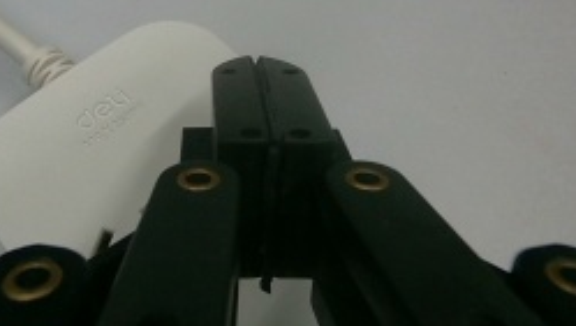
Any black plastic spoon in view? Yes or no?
No
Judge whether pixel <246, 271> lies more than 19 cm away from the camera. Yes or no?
No
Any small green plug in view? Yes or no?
No
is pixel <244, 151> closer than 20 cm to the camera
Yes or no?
Yes
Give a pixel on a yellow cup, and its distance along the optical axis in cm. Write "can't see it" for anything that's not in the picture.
can't see it
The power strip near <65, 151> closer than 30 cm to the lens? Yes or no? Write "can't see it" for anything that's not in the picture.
Yes
